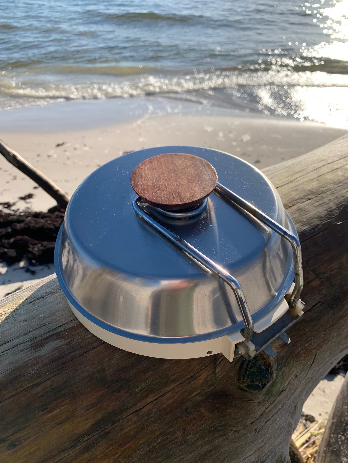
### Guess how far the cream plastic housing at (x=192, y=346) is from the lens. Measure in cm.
Around 34.3 cm.

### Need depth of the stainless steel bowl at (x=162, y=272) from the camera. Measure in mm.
Around 334 mm.

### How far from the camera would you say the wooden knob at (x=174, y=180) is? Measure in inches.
Around 14.7 in.

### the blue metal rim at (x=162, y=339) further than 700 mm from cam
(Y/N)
N.

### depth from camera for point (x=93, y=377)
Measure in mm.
Around 383 mm.

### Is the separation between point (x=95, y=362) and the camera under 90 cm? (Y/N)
Y.

